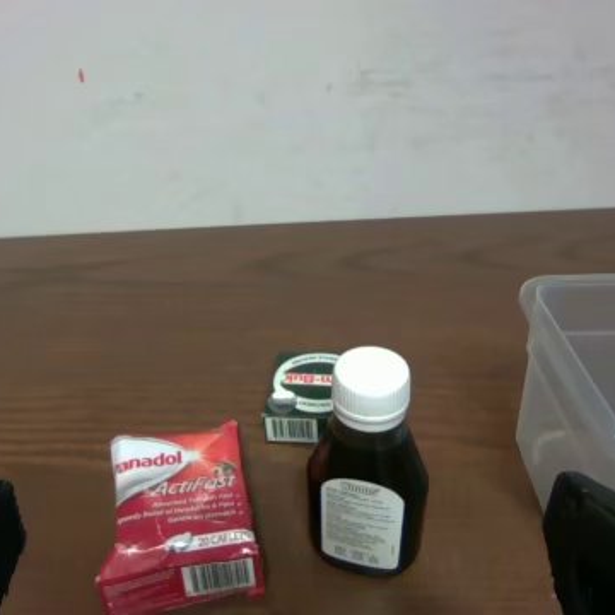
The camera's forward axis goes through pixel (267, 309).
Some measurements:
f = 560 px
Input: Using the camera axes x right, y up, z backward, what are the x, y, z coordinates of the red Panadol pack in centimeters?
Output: (-3.7, -10.8, -23.6)
